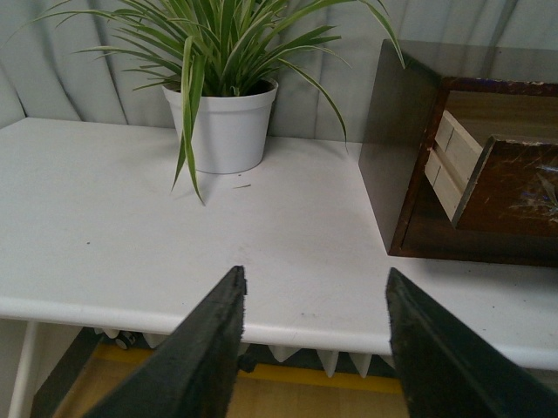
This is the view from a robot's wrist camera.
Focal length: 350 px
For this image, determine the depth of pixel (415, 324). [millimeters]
81 mm

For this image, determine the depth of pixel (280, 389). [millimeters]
1055 mm

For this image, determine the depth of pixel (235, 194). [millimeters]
519 mm

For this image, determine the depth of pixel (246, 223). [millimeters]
459 mm

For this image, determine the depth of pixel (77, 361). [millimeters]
1001 mm

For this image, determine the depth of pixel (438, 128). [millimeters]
319 mm

